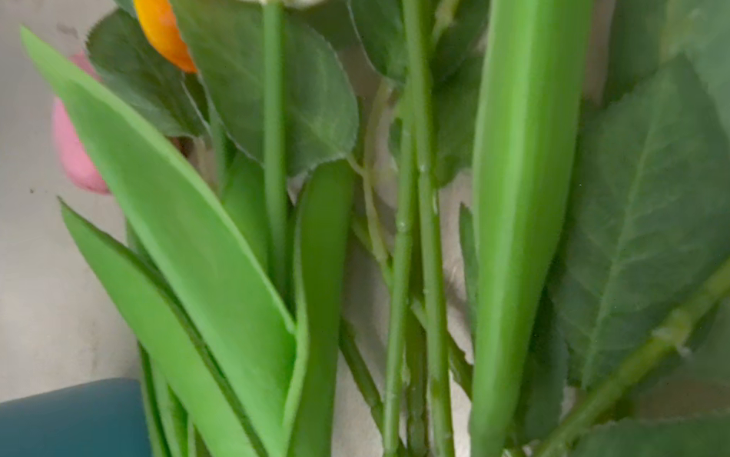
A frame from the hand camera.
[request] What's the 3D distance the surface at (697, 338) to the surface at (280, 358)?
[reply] Roughly 4 inches in a straight line.
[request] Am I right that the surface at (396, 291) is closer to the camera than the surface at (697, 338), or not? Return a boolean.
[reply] False
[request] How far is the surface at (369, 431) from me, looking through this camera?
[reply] The camera is 6 inches from the surface at (369, 431).
